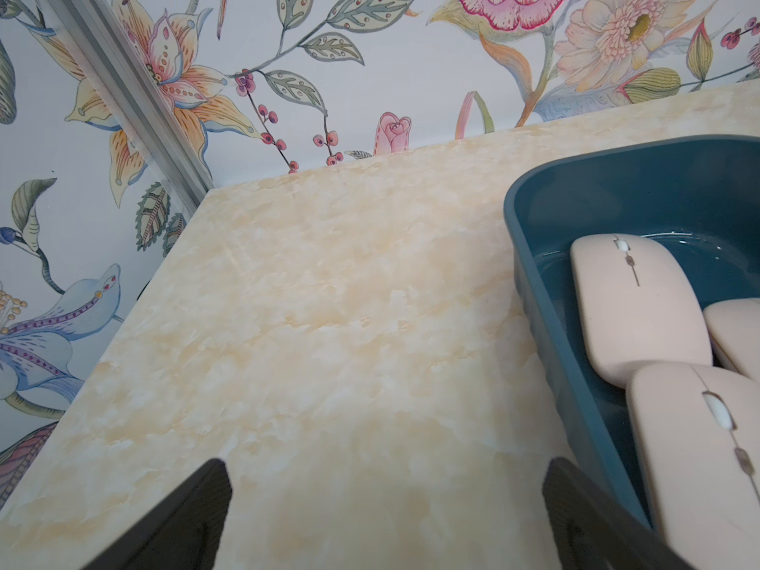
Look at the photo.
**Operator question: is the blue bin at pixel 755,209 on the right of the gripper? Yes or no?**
yes

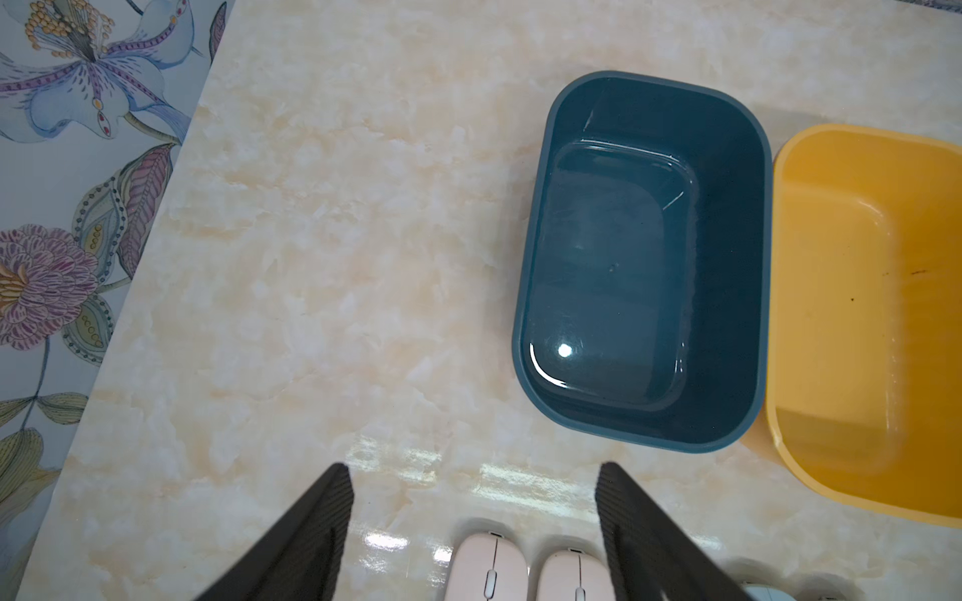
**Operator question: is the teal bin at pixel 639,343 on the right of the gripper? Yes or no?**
yes

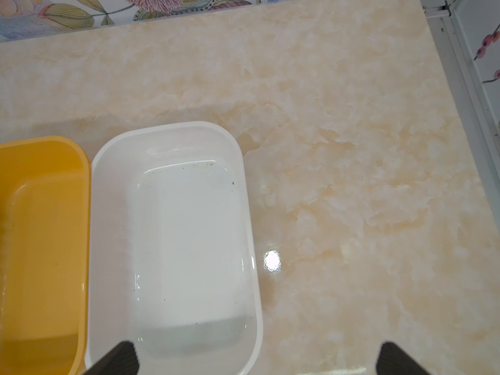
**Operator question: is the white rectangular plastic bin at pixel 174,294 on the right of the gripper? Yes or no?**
no

